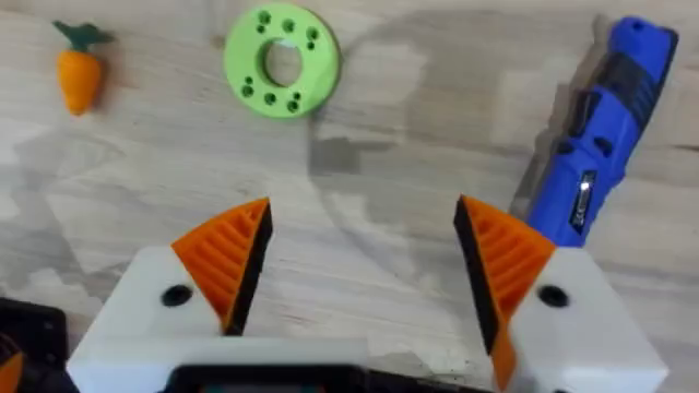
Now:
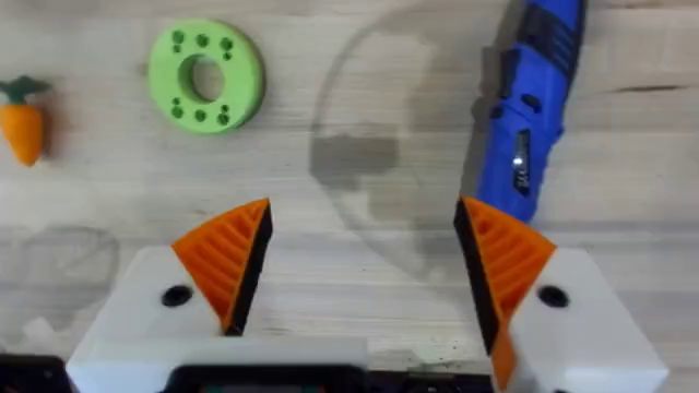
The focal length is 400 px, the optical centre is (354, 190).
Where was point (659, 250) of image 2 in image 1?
[679, 302]
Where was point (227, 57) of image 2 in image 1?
[311, 47]
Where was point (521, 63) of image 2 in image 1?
[600, 107]
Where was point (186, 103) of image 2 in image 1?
[258, 83]
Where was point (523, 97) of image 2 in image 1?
[596, 139]
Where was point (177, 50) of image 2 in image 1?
[261, 30]
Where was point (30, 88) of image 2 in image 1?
[94, 38]
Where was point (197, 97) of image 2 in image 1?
[267, 79]
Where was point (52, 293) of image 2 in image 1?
[73, 247]
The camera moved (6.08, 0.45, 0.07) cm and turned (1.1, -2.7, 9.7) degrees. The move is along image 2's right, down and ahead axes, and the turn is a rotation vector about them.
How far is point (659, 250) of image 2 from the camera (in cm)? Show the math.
Match in image 1: (679, 302)
Lens distortion: small
Without the rotation = (679, 302) rotated by (-1.1, 2.7, -9.7) degrees = (729, 254)
Disparity in x = 729 - 659 = 70 px
Pixels from centre = 729 - 354 = 375 px
Depth = (focal length * move right - pixels from centre * move ahead) / disparity = (400 * 6.08 - 375 * 0.07) / 70 = (2432 - 26.25) / 70 = 2405.75 / 70 = 34.4 cm
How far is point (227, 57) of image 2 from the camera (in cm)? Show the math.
Match in image 1: (311, 47)
Lens distortion: small
Without the rotation = (311, 47) rotated by (-1.1, 2.7, -9.7) degrees = (308, 64)
Disparity in x = 308 - 227 = 81 px
Pixels from centre = 308 - 354 = -46 px
Depth = (focal length * move right - pixels from centre * move ahead) / disparity = (400 * 6.08 - (-46) * 0.07) / 81 = (2432 - (-3.22)) / 81 = 2435.22 / 81 = 30.1 cm
